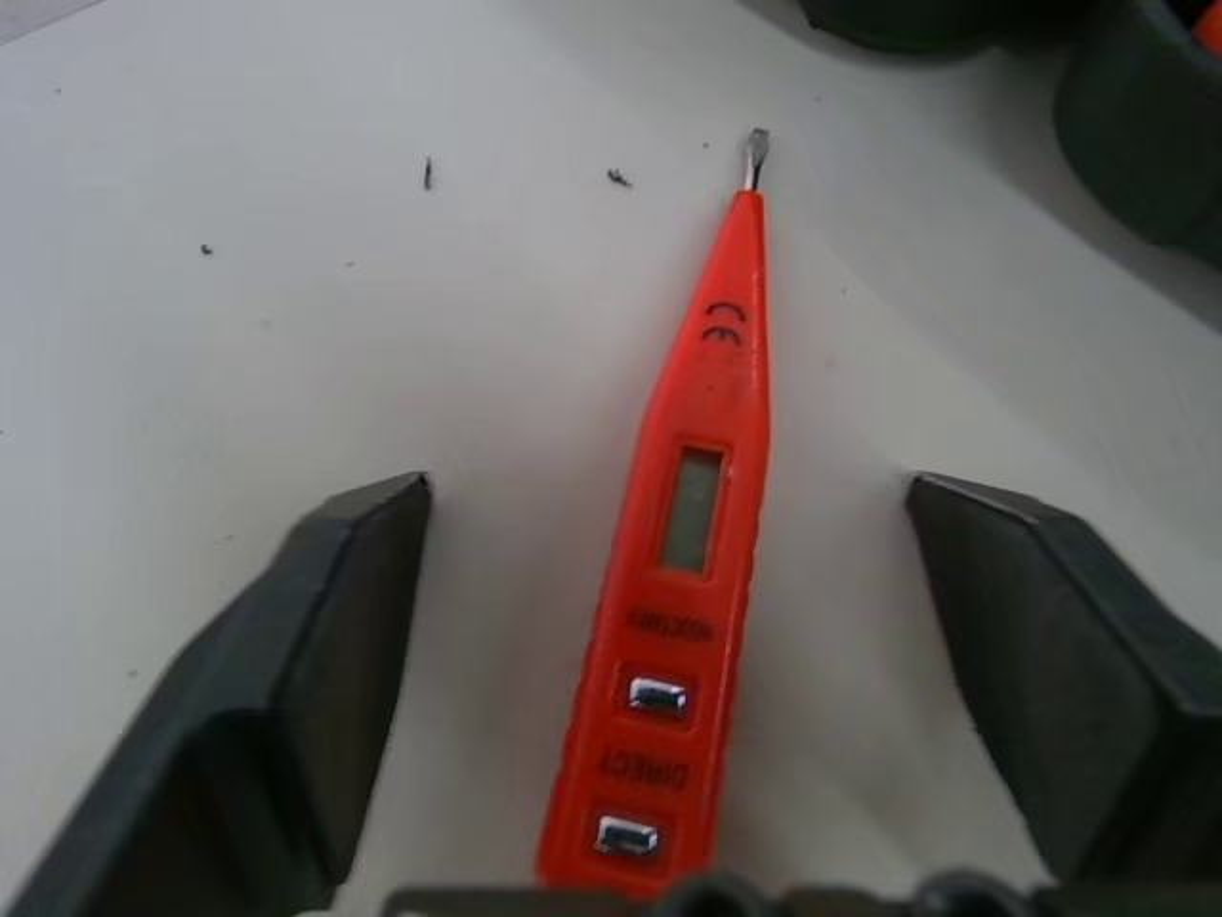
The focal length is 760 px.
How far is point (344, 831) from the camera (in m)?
0.068
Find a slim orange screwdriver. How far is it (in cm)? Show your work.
Location: (692, 554)
Edge pixels: (622, 499), (756, 531)
Size in the image = √((756 − 622)² + (531 − 499)²) = 138 px
Real size ≈ 1.6 cm
Distance from the camera = focal length × real size ÷ size in the image = 760 × 1.6 ÷ 138 = 8.8 cm
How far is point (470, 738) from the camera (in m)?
0.087
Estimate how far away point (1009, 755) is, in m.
0.076
